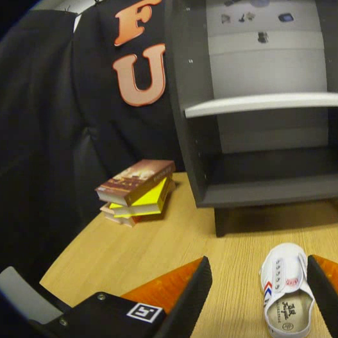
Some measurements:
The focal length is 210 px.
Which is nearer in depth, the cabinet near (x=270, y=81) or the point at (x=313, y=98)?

I'd say the point at (x=313, y=98).

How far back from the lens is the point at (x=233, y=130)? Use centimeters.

It's about 59.6 cm away.

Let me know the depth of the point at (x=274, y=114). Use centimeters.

52.8 cm.

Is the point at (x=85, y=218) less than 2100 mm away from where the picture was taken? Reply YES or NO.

YES

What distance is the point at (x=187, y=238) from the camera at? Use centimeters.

48.8 cm from the camera.

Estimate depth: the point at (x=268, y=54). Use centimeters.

Approximately 47.7 cm.

